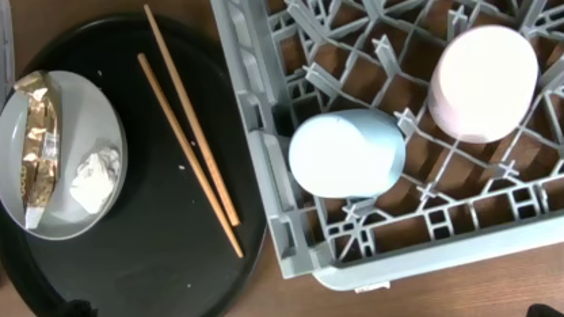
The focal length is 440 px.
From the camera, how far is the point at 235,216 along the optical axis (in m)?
0.43

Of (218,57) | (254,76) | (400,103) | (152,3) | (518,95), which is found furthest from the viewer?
(152,3)

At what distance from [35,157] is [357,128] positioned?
38.3 centimetres

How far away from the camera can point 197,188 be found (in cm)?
45.7

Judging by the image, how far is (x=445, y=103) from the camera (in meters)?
0.28

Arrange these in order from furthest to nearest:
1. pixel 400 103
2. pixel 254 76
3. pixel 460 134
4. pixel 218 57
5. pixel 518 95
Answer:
pixel 218 57, pixel 400 103, pixel 254 76, pixel 460 134, pixel 518 95

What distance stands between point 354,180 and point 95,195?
0.30m

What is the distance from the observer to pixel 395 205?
378 mm

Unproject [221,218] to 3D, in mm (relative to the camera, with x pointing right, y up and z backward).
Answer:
(-59, -60, -438)

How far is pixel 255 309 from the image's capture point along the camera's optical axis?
0.43m

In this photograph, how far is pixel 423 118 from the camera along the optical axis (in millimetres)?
373

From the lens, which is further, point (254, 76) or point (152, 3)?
point (152, 3)

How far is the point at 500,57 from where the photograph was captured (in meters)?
0.26

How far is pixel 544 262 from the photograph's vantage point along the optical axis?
13.42 inches

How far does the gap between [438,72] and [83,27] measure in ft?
1.29

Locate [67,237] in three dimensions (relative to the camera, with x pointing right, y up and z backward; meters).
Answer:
(-0.236, -0.088, -0.497)

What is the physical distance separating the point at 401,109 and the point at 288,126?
101 mm

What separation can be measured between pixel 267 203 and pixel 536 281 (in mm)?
227

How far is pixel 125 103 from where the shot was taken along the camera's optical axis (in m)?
0.49

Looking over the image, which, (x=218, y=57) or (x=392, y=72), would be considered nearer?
(x=392, y=72)

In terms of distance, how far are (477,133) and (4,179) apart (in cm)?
51.7

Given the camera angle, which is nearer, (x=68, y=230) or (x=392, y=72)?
(x=392, y=72)

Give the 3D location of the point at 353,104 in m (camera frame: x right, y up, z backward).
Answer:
(0.064, 0.048, -0.391)
